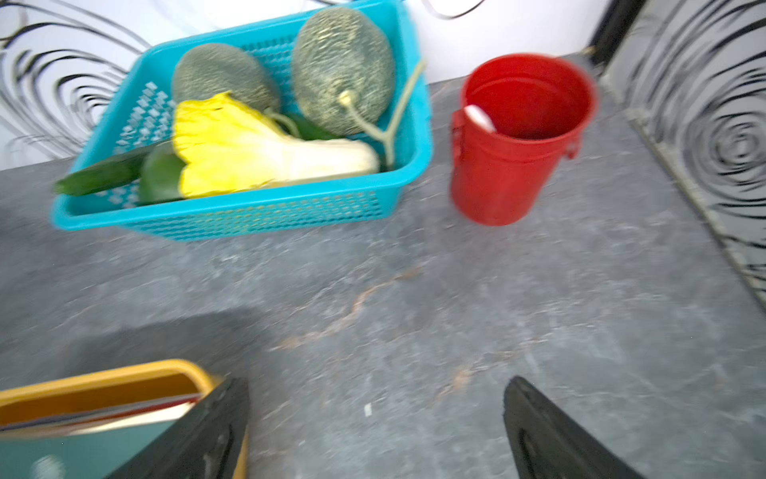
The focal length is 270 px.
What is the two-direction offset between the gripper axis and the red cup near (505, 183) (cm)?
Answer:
11.1 centimetres to the right; 2.4 centimetres up
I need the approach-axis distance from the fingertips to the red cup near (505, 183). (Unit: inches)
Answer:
Approximately 6.6 inches
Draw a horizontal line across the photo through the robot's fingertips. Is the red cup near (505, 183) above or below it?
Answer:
Above
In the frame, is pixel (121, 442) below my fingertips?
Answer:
Yes
